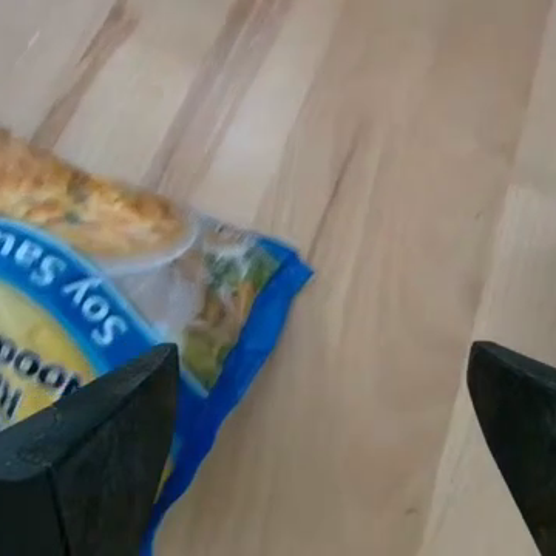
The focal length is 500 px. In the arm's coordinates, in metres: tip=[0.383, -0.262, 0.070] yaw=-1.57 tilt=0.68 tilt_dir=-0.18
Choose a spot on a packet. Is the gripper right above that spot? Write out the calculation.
Packet: pixel (22, 271)
Spot straight below the gripper: (279, 399)
Offset right in the picture ≈ -0.075 m
Offset up in the picture ≈ 0.028 m
Picture right, in the arm's axes = (cos(yaw), sin(yaw)) = (cos(-1.57), sin(-1.57)) = (0.001, -1.000)
Picture up, in the arm's axes = (-sin(yaw), cos(yaw)) = (1.000, 0.001)
Move = offset right × picture right + offset up × picture up = -0.075 × (0.001, -1.000) + 0.028 × (1.000, 0.001) = (0.028, 0.075) m
Target = tip + move = (0.383, -0.262) + (0.028, 0.075) = (0.411, -0.187) m
Length of the move = √(0.028² + 0.075²) = 0.080 m
Lined up (within 0.02 m)? 0.080 ≥ 0.02, so no
